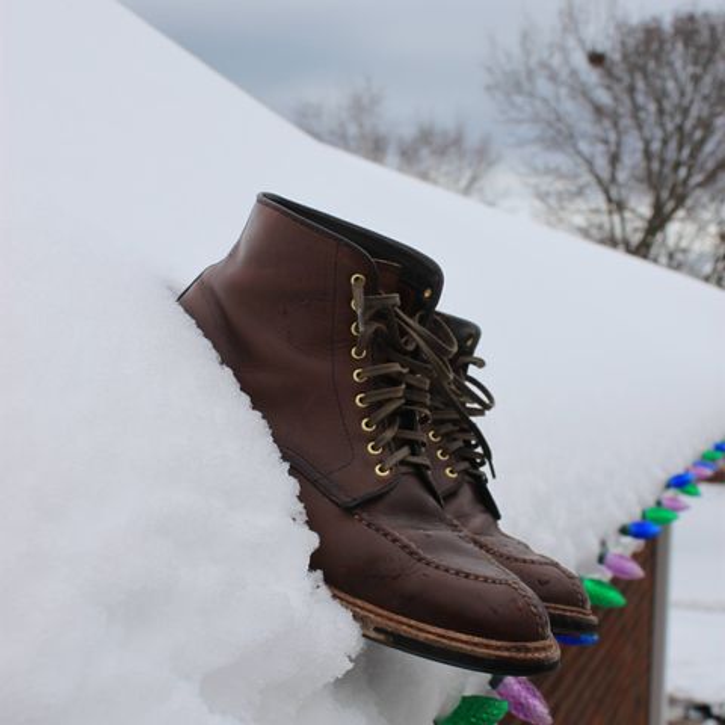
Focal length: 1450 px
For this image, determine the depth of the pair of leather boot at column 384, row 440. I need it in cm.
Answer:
Close to 78.6 cm.
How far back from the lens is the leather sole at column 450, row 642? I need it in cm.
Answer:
Roughly 72.6 cm.
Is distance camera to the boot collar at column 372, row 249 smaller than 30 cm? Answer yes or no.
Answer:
No.
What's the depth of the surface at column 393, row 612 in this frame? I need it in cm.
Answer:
Estimated at 73.7 cm.
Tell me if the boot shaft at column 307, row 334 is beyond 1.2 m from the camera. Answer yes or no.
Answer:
No.
